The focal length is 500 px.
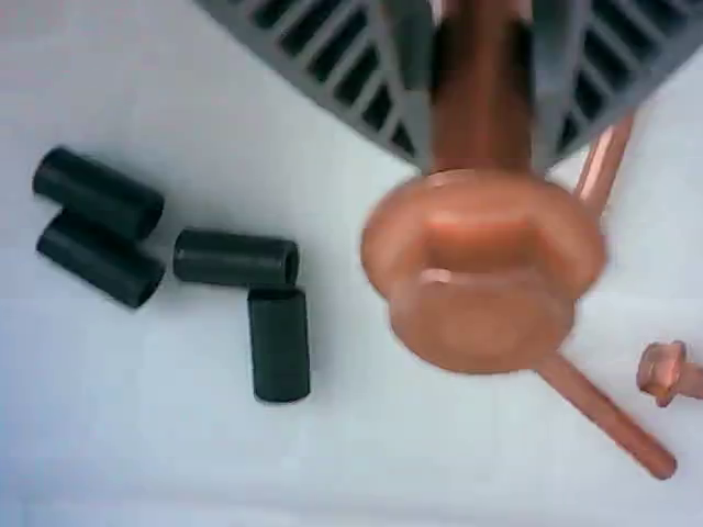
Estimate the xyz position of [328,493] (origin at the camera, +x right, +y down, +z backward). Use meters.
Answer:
(-0.006, 0.133, -0.282)

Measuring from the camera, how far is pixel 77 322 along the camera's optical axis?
278mm

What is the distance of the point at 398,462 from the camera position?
0.291 metres

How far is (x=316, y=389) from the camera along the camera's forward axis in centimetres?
29.1

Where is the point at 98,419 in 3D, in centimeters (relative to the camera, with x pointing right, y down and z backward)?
(-13.0, 8.8, -27.1)

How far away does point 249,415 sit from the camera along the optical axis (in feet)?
0.929

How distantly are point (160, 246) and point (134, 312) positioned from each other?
0.040 m

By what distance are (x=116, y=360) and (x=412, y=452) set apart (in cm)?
17.6

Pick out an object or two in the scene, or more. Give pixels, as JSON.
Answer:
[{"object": "bolt", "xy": [484, 273]}]

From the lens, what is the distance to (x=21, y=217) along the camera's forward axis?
28.2 centimetres

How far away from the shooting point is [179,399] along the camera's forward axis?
27.9cm

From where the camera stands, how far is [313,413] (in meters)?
0.289

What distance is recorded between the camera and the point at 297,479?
0.922 ft

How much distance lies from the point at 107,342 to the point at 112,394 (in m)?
0.029
